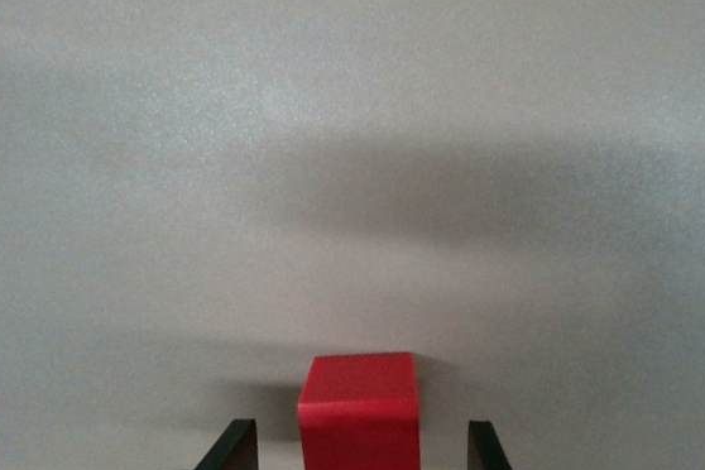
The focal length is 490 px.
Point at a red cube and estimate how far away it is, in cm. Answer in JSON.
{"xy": [359, 404], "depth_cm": 13.9}
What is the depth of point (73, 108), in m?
0.154
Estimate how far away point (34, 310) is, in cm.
17.1
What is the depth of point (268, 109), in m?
0.153
